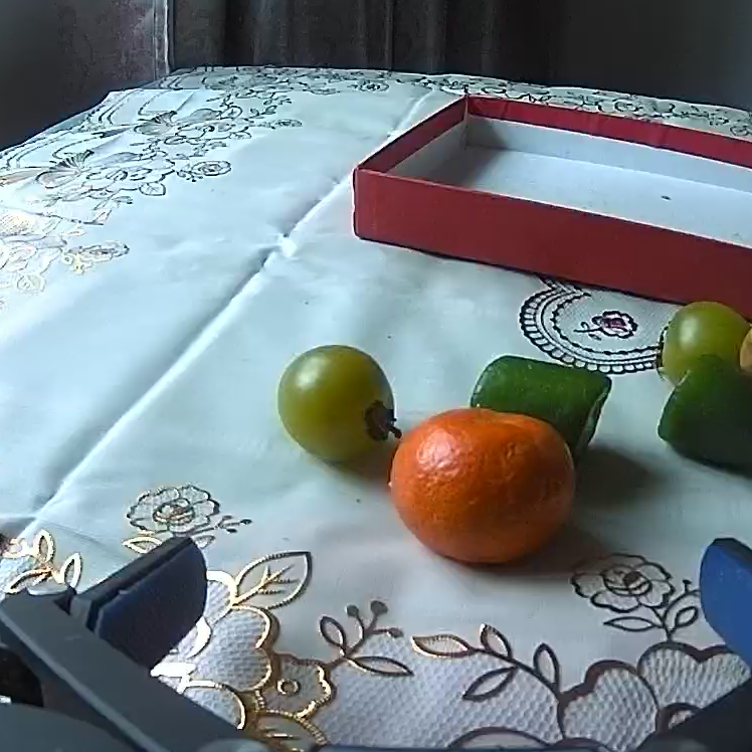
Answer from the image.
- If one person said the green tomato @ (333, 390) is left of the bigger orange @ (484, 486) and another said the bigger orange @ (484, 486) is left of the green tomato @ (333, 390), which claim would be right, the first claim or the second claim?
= the first claim
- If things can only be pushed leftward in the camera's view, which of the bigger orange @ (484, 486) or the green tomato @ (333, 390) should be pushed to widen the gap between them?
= the green tomato
